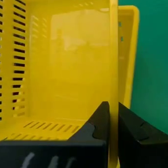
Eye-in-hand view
How far must the jaws travel forward to reach the level of the top yellow basket seen at (40,65)? Use millimeters. Just the number. Answer: 58
Would you need to slide right to line up with the top yellow basket seen at (40,65)? Answer: No
As the gripper's camera sees it, which way, up or down, to aim at the top yellow basket seen at (40,65)? Answer: up
